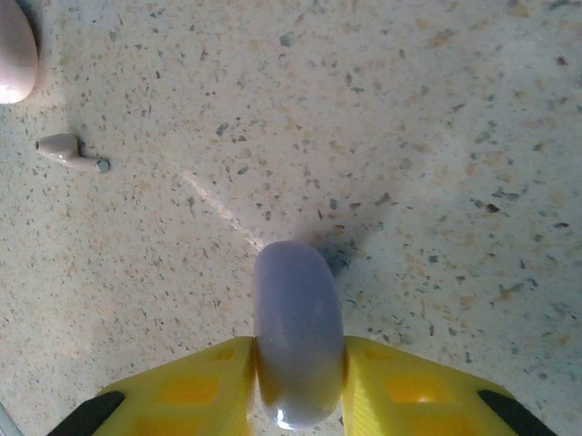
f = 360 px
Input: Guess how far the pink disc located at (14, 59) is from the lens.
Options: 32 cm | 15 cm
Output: 15 cm
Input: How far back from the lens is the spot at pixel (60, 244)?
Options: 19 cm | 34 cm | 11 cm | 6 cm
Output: 19 cm
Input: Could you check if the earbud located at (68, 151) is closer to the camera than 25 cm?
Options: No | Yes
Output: Yes
